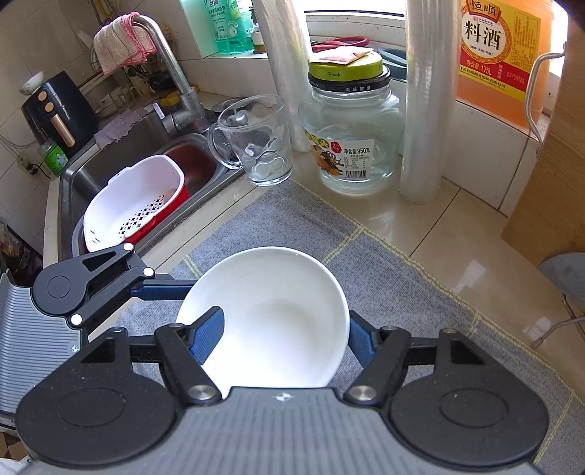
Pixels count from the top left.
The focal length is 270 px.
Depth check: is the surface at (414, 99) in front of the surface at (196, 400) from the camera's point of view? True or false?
False.
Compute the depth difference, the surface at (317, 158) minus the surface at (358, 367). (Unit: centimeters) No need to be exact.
Depth difference is 10 centimetres.
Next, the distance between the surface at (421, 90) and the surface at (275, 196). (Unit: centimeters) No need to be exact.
I get 21 centimetres.
